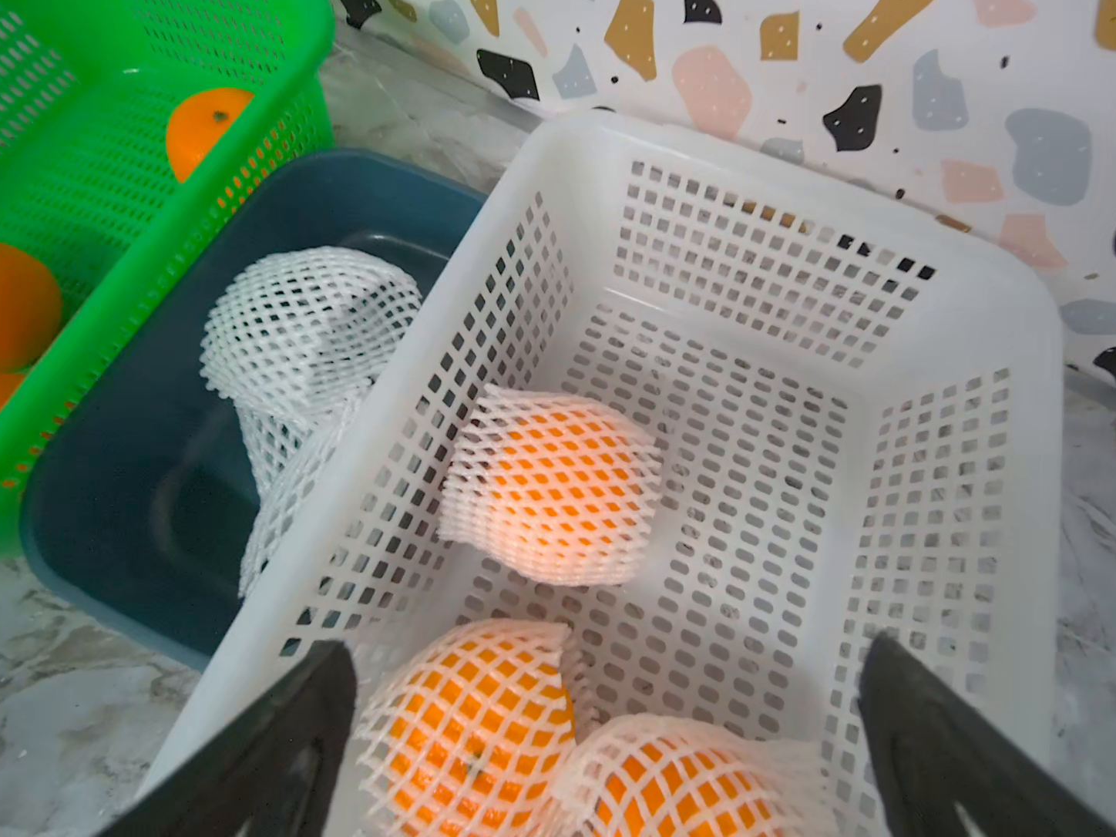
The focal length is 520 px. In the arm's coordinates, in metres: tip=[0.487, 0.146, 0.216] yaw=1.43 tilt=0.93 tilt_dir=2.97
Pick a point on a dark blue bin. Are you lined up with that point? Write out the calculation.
Dark blue bin: pixel (138, 501)
Where the gripper would land if it went straight down: (593, 655)
Gap right in the picture ≈ -0.237 m
Gap up in the picture ≈ 0.064 m
Picture right, in the arm's axes = (cos(yaw), sin(yaw)) = (cos(1.43), sin(1.43)) = (0.140, 0.990)
Picture up, in the arm's axes = (-sin(yaw), cos(yaw)) = (-0.990, 0.140)
Move = gap right × picture right + gap up × picture up = -0.237 × (0.140, 0.990) + 0.064 × (-0.990, 0.140) = (-0.097, -0.226) m
New position = tip + move = (0.487, 0.146) + (-0.097, -0.226) = (0.390, -0.080) m
Distance to move = √((-0.097)² + (-0.226)²) = 0.246 m
Lined up (within 0.02 m)? 0.246 ≥ 0.02, so no
